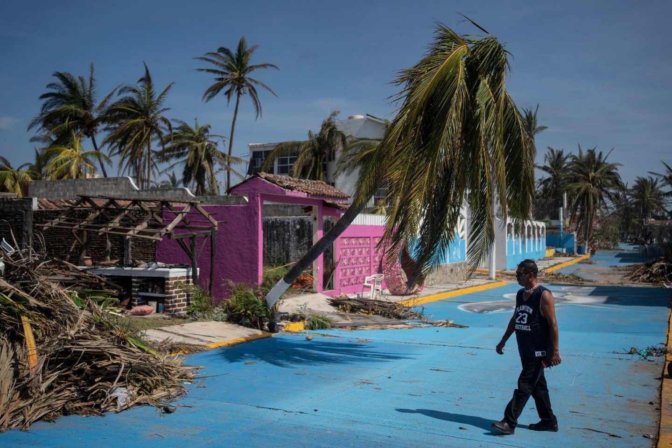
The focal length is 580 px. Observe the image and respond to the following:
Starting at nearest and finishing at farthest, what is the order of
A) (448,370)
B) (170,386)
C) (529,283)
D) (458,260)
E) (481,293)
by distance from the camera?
(529,283) < (170,386) < (448,370) < (481,293) < (458,260)

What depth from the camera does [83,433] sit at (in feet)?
18.8

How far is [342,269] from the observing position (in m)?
18.5

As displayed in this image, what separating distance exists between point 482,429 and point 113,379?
4.17 metres

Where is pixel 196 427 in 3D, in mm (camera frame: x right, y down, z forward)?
(-1438, 2096, 5996)

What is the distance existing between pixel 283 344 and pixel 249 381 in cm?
297

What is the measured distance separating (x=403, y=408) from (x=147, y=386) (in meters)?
3.04

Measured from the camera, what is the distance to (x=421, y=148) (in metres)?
8.88

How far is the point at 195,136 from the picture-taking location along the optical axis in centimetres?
3706

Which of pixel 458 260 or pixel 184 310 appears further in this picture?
pixel 458 260

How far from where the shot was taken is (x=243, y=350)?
10.2 m

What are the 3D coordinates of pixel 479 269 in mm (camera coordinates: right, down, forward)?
(7940, 2552, 32344)

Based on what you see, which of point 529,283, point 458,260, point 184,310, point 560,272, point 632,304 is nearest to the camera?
point 529,283

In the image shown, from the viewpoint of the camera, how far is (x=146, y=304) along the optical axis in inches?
496

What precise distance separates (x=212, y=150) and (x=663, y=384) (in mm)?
31915

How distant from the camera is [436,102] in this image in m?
8.69

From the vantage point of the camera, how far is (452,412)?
664cm

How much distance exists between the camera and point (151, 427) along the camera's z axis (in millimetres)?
5984

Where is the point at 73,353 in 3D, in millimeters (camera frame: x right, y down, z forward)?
(-2992, 1473, 6629)

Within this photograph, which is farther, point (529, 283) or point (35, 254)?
point (35, 254)

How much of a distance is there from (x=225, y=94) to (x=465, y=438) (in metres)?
32.1

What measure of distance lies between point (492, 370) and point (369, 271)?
11517mm

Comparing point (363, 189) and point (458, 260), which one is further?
point (458, 260)
